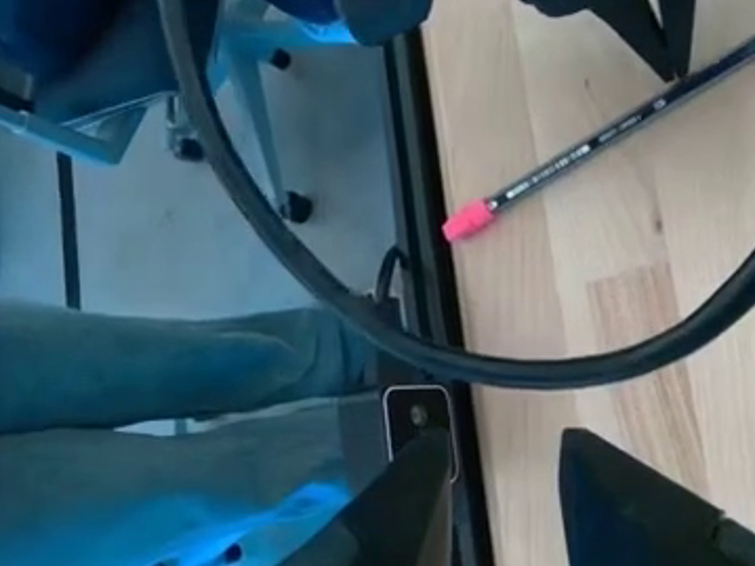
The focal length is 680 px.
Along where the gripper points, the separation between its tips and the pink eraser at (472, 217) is 8.2 in.
